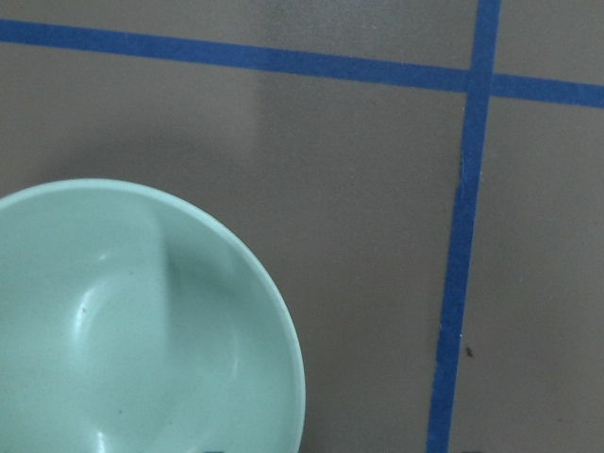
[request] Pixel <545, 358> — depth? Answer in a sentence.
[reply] By my estimate, pixel <545, 358> is 7.7 inches from the camera.
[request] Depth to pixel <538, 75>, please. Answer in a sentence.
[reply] In camera coordinates, pixel <538, 75> has a depth of 7.7 inches.
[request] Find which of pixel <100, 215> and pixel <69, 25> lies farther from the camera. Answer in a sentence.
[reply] Of pixel <100, 215> and pixel <69, 25>, the more distant from the viewpoint is pixel <69, 25>.
